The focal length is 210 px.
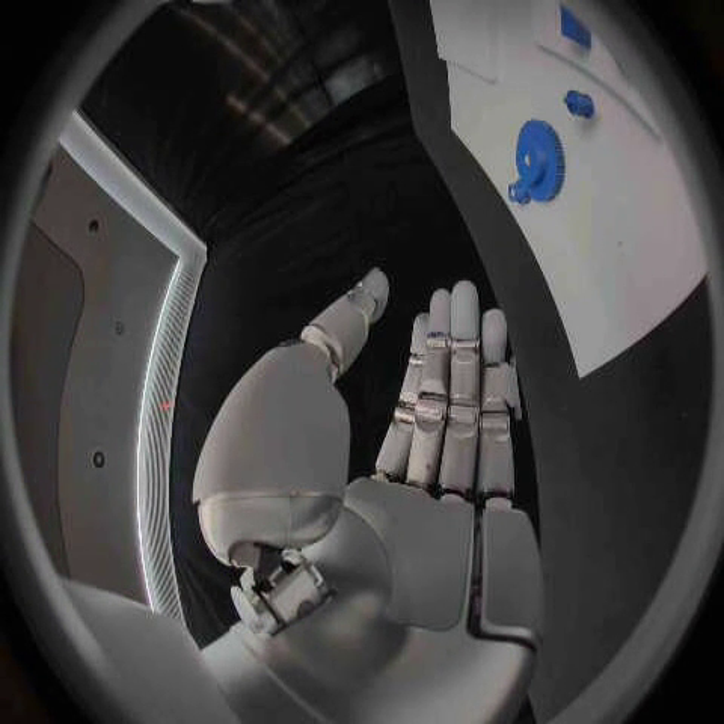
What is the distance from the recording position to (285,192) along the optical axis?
1104 mm

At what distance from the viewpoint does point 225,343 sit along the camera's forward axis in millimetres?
935

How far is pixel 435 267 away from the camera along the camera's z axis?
668mm

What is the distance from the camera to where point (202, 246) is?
1.285 m

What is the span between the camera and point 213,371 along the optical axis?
921 millimetres

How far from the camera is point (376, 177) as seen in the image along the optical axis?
87.1 centimetres

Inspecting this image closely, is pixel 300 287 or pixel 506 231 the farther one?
pixel 300 287

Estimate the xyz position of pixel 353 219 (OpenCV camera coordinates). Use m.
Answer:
(-0.053, -0.517, 0.839)

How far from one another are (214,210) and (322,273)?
1.218 m

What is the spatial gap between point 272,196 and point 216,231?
556 mm

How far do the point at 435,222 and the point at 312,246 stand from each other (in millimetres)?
542

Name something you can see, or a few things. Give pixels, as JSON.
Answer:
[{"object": "gear", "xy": [531, 153]}]

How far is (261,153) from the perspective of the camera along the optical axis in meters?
0.954

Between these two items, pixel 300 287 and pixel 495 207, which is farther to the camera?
pixel 300 287

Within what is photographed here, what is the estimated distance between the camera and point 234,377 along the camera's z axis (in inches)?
33.24

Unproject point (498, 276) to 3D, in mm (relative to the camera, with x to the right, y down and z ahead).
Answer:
(201, -105, 263)

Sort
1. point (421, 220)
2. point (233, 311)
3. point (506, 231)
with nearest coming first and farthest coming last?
point (506, 231) < point (421, 220) < point (233, 311)

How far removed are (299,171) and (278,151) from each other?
18.6 cm
